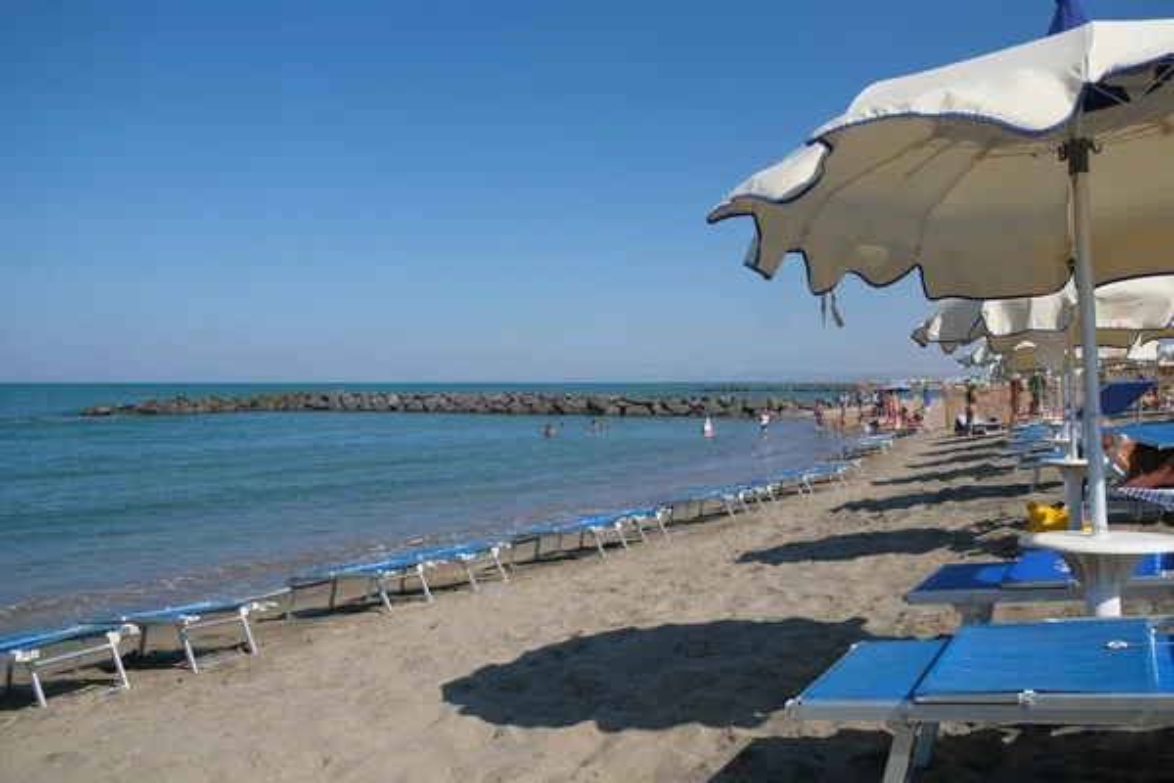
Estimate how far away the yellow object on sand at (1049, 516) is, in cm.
540.6
